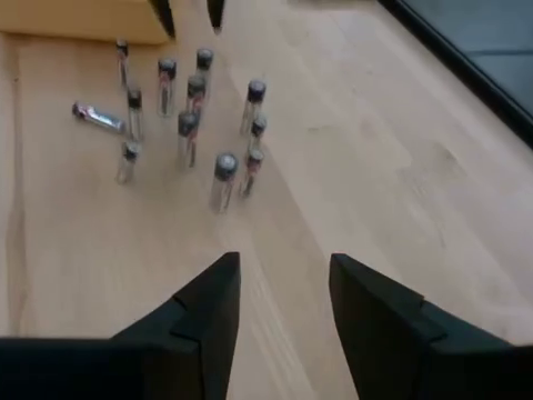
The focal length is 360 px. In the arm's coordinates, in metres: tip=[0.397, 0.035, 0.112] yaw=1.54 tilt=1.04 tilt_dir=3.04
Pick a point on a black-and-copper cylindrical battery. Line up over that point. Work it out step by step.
Black-and-copper cylindrical battery: at (166, 65)
Spot straight below the gripper: (244, 365)
Offset right in the image ≈ -0.072 m
Offset up in the image ≈ 0.201 m
Image right, in the arm's axes = (cos(yaw), sin(yaw)) = (cos(1.54), sin(1.54)) = (0.031, 1.000)
Image up, in the arm's axes = (-sin(yaw), cos(yaw)) = (-1.000, 0.031)
Move = offset right × image right + offset up × image up = -0.072 × (0.031, 1.000) + 0.201 × (-1.000, 0.031) = (-0.203, -0.066) m
New position = tip + move = (0.397, 0.035) + (-0.203, -0.066) = (0.194, -0.031) m
Length of the move = √((-0.203)² + (-0.066)²) = 0.213 m
Lined up to begin with (within 0.02 m)? 0.213 ≥ 0.02, so no
